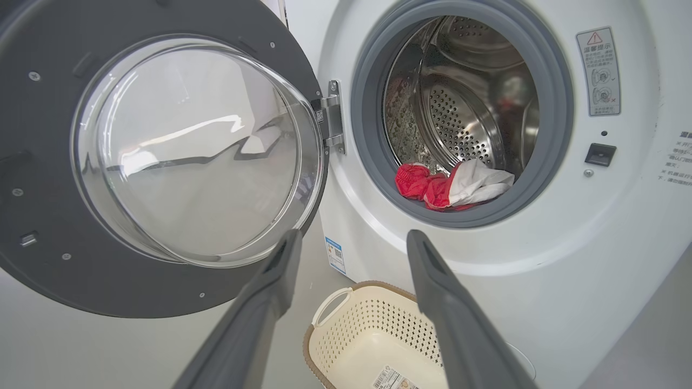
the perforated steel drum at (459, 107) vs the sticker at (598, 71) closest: The sticker
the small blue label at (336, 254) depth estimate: 29 inches
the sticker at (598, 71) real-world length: 3 inches
